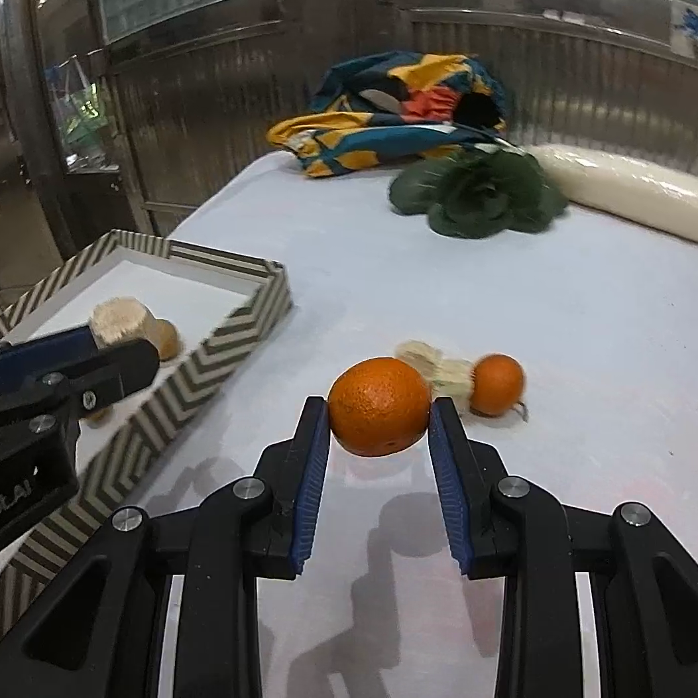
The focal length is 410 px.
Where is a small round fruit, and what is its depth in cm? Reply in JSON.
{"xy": [380, 400], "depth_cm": 11.5}
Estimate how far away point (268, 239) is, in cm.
37.6
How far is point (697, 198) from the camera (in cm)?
31.4
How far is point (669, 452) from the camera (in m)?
0.17
